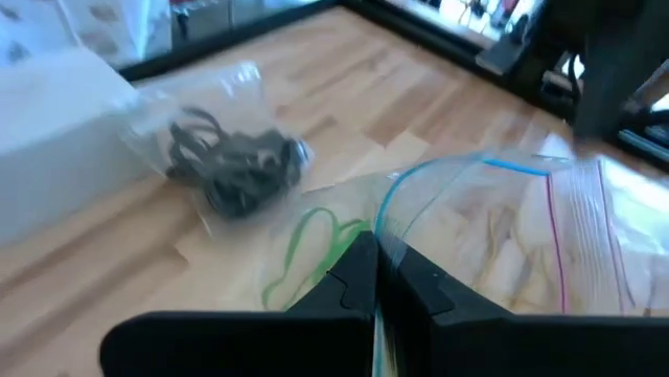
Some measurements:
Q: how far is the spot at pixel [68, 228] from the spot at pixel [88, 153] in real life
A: ~7 cm.
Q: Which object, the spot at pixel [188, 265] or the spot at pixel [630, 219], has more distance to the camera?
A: The spot at pixel [630, 219].
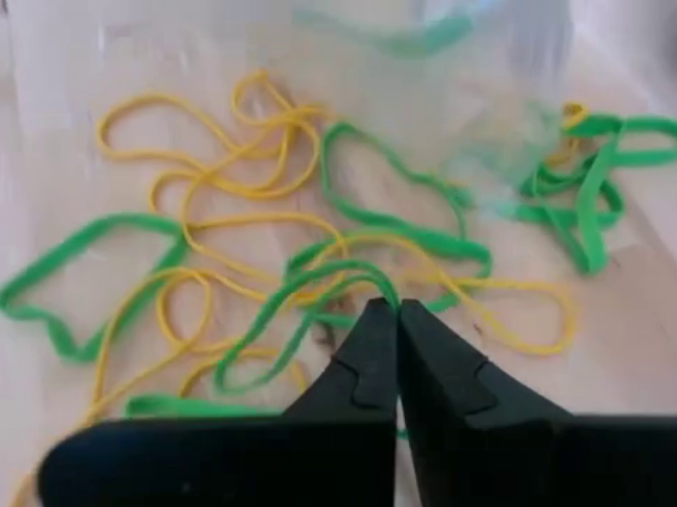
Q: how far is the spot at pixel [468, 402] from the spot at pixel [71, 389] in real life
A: ~14 cm.
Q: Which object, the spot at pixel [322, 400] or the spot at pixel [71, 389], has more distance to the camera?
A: The spot at pixel [71, 389].
